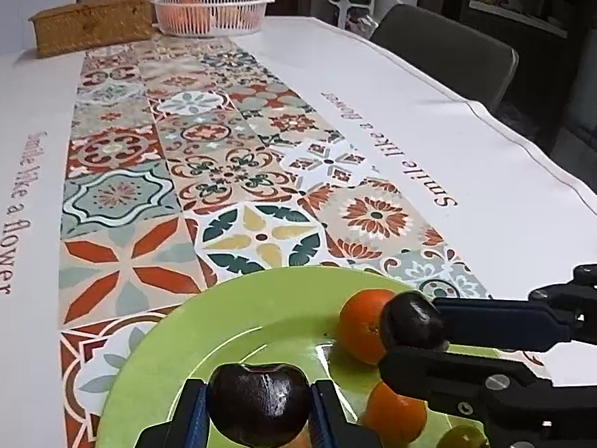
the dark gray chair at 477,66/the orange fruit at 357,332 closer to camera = The orange fruit
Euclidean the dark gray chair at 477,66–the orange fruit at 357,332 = 615 mm
